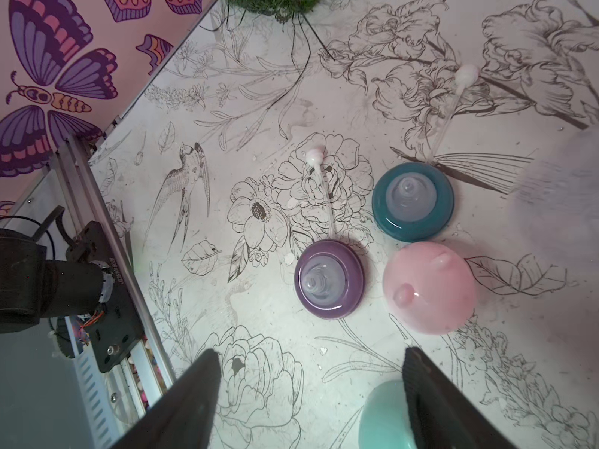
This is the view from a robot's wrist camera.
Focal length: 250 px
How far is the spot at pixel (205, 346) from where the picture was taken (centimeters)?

28.6 centimeters

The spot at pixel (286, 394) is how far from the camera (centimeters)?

24.1 centimeters

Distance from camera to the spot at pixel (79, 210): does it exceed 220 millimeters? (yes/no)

yes

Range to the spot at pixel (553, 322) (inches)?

6.9 inches

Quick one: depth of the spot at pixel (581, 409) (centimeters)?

16.2 centimeters

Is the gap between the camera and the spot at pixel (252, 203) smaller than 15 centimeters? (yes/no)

no

